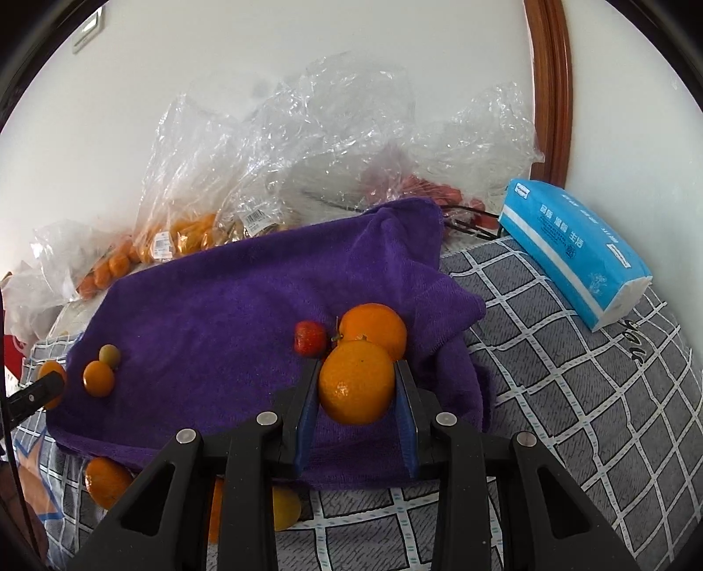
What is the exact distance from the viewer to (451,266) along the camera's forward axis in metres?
0.230

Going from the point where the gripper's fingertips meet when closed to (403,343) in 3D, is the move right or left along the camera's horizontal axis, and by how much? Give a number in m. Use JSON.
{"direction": "right", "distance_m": 0.023}

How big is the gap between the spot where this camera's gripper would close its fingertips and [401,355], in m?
0.026

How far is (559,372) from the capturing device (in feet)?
0.438

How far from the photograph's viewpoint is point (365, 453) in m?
0.100

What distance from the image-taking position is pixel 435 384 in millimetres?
135

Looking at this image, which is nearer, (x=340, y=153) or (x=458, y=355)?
(x=458, y=355)

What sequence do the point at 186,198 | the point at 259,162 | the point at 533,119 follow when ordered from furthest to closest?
the point at 533,119 → the point at 186,198 → the point at 259,162

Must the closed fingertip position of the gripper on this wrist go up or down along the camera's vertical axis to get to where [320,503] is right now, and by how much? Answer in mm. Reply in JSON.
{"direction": "down", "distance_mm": 68}

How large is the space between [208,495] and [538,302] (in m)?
0.226

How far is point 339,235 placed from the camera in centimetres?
24.7

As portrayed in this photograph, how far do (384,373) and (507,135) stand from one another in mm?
345

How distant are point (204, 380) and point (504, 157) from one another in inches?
16.54

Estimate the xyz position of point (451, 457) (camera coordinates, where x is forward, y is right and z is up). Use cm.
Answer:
(6.0, 2.5, -4.2)

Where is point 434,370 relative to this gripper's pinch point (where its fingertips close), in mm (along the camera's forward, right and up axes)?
(10, 41, -3)

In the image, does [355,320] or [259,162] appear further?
[259,162]

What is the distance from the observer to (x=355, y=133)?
8.43 inches

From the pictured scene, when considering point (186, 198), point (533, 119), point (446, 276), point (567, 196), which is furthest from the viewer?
point (533, 119)

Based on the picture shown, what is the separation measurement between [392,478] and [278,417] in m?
0.066

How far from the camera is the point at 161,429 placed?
13.5 centimetres

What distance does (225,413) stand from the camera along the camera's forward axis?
147mm

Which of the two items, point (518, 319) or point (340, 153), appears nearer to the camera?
point (518, 319)

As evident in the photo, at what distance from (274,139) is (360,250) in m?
0.153

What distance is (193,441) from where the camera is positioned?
60mm

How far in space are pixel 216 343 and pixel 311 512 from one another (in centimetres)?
14.3

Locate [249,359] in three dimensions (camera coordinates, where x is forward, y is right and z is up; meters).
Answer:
(0.176, -0.076, -0.043)

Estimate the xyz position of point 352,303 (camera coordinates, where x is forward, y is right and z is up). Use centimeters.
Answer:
(20.1, -0.4, -0.4)
